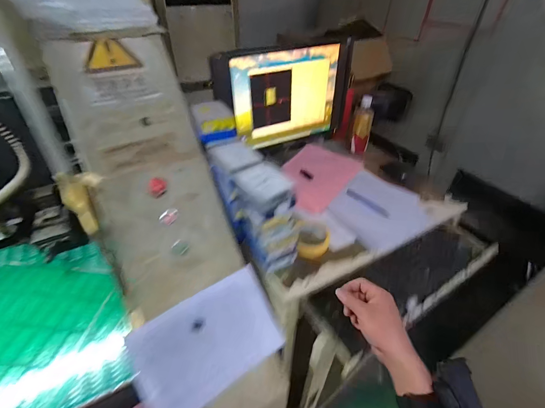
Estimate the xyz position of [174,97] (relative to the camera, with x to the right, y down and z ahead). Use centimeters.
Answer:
(-23.1, -25.0, 63.3)

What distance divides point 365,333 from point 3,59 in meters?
0.667

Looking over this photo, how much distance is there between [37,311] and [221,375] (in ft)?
1.942

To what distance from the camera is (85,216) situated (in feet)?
1.573

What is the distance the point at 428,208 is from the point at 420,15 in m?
1.202

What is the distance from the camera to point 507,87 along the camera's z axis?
1.193 meters

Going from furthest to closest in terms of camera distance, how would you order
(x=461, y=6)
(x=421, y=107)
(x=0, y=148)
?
(x=421, y=107), (x=461, y=6), (x=0, y=148)

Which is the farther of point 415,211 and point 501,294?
point 501,294

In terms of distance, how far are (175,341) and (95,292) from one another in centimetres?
41.4

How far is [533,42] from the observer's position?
1.056m

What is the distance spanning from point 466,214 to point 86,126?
5.632 feet

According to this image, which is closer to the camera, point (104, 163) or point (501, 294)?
point (104, 163)

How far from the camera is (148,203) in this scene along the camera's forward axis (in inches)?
22.50

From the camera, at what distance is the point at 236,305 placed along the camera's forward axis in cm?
61.6

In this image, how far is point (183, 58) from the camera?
166.0 cm

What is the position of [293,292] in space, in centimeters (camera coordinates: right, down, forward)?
(4.3, 18.1, 55.1)

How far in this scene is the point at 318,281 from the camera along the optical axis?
0.570 metres

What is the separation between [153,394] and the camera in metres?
0.541

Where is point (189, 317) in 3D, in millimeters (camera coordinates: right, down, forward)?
(-180, 246, 584)

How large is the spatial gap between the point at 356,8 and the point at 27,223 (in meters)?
1.982

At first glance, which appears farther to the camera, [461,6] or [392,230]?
[461,6]

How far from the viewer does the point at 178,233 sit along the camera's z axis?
601mm

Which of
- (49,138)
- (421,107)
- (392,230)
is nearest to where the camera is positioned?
(49,138)
